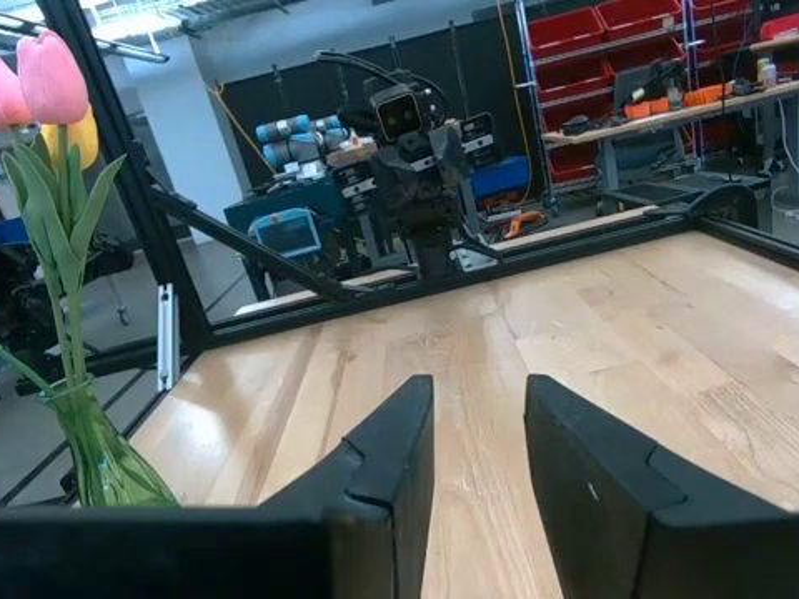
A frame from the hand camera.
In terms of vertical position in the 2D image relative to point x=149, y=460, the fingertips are further up.
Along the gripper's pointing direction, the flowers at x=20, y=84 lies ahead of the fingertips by 9.1 inches.
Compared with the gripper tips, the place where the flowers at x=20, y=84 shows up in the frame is higher.
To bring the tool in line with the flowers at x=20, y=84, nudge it left.
